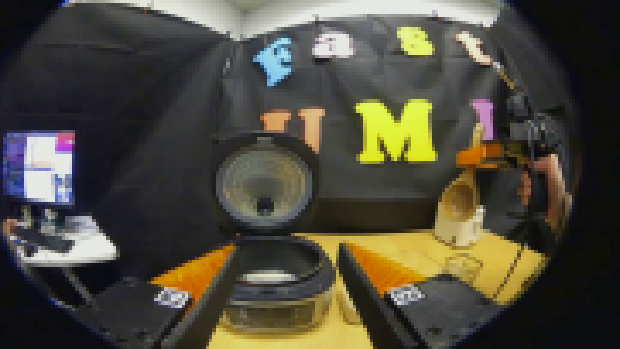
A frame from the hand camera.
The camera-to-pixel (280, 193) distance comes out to 402 millimetres.
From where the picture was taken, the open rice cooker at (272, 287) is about 227 millimetres away.
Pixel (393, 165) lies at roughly 752 millimetres from the camera.
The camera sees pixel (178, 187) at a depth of 810 millimetres.
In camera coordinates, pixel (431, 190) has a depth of 704 millimetres.
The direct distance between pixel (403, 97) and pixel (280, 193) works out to 695 millimetres.
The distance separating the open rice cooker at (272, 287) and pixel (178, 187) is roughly 830 millimetres.
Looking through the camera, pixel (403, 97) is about 723 millimetres away.
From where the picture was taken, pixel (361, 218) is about 797 millimetres away.
